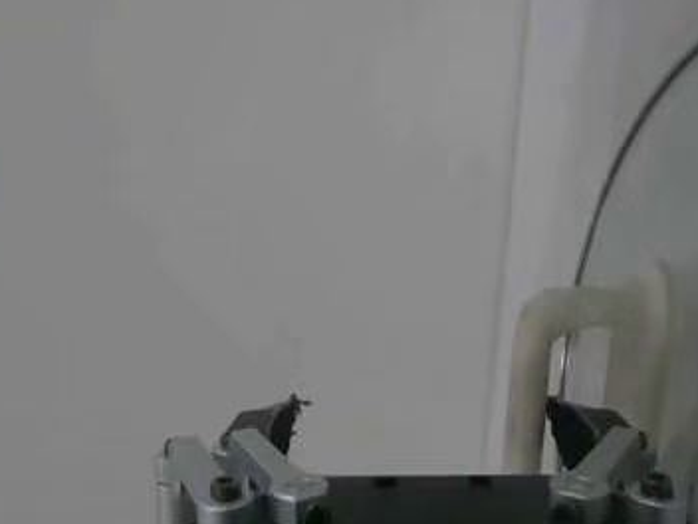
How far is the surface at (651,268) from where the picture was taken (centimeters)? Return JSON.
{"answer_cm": 27.6}
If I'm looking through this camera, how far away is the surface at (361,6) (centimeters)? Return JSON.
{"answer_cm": 53.2}
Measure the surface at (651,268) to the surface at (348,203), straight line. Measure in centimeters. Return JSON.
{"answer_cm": 30.5}
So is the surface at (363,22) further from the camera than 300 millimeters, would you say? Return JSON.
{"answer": true}
